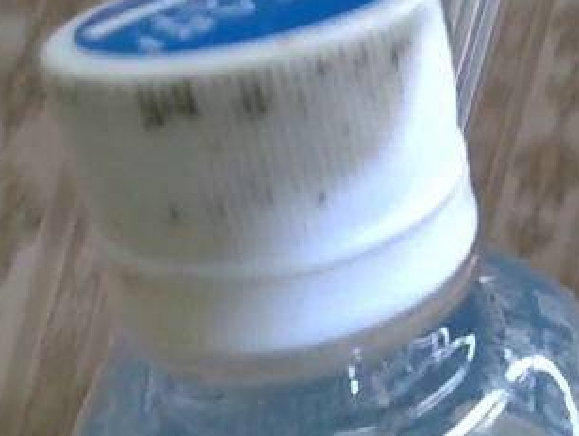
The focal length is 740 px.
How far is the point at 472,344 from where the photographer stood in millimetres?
75

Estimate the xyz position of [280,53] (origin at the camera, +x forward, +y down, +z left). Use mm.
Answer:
(67, -15, 1)

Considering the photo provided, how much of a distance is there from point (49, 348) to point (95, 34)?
392 millimetres

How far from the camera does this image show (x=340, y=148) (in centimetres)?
7.0

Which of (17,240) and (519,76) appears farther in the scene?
(519,76)

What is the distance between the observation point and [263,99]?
67 millimetres

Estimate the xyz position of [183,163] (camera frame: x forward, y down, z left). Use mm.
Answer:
(69, -5, 10)

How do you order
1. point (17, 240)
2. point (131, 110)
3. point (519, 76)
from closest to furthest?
point (131, 110)
point (17, 240)
point (519, 76)

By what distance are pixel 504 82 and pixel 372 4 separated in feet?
2.163

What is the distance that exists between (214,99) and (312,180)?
12 mm

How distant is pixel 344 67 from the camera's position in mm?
68

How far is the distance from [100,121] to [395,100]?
28mm

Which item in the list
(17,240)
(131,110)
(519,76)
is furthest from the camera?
(519,76)

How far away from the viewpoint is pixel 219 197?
70 mm

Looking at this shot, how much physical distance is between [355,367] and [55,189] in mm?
370

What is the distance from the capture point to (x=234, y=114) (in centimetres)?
6.7

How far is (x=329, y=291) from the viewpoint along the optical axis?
0.072m

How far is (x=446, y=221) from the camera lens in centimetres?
7.7

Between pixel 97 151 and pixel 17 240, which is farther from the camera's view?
pixel 17 240

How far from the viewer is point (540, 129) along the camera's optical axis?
667mm

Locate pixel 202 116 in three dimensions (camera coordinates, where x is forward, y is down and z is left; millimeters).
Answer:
(68, -9, 8)

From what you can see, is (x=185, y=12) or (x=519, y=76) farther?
(x=519, y=76)
